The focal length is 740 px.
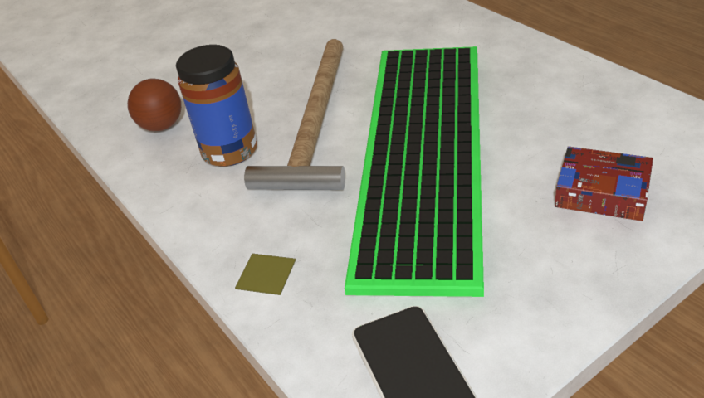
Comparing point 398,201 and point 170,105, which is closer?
point 398,201

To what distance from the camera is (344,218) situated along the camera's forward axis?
790 millimetres

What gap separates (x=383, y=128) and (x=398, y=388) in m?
0.356

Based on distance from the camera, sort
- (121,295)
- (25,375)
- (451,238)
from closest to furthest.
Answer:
(451,238) → (25,375) → (121,295)

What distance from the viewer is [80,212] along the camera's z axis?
2209 mm

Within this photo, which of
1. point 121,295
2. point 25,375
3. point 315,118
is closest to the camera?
point 315,118

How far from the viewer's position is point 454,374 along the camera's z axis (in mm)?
618

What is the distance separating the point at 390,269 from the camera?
2.309ft

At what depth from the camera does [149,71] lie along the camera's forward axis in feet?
3.520

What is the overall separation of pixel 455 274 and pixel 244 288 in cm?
20.6

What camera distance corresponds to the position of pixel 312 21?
3.711 feet

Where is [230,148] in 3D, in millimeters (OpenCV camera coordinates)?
(-141, -58, 859)

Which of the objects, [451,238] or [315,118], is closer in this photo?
[451,238]

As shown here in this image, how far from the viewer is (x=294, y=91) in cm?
98.9

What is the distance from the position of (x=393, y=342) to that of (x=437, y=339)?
0.127 feet

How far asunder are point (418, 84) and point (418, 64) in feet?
0.170

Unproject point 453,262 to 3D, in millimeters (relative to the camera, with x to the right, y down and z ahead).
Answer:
(97, 61, 705)

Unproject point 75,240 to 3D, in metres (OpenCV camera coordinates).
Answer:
(-0.793, 0.118, 2.119)

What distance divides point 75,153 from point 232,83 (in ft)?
0.931

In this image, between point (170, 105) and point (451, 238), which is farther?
point (170, 105)

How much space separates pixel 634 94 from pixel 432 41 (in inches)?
11.35

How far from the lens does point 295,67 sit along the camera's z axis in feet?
3.397

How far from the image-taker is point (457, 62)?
0.971 metres
